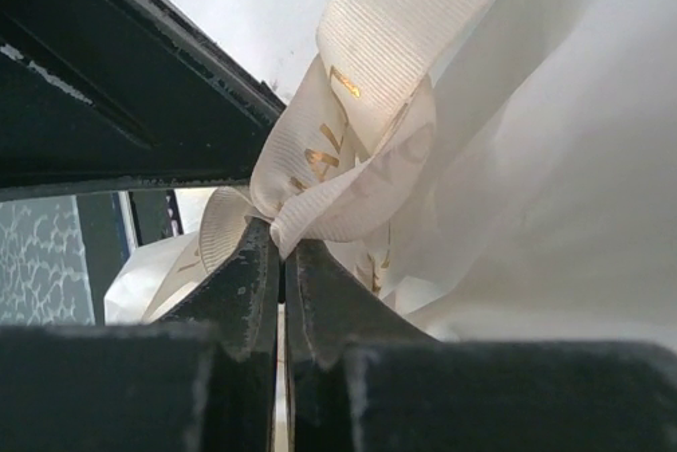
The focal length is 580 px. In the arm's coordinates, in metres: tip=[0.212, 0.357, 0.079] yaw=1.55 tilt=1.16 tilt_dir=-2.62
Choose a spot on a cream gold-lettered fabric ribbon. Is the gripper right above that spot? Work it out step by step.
Cream gold-lettered fabric ribbon: pixel (349, 142)
Going straight down, the gripper lands at: (424, 202)
Gap right in the image ≈ 0.023 m (measured in the arm's xy plane; from this camera angle, the point appears left of the landing spot)
Gap up in the image ≈ 0.017 m
Image right, in the arm's axes = (cos(yaw), sin(yaw)) = (cos(1.55), sin(1.55)) = (0.021, 1.000)
Image up, in the arm's axes = (-sin(yaw), cos(yaw)) = (-1.000, 0.021)
Move = gap right × image right + gap up × image up = 0.023 × (0.021, 1.000) + 0.017 × (-1.000, 0.021) = (-0.017, 0.023) m
Target = tip + move = (0.212, 0.357) + (-0.017, 0.023) = (0.195, 0.380) m
Length of the move = √((-0.017)² + 0.023²) = 0.029 m
Lined up (within 0.02 m)? 0.029 ≥ 0.02, so no
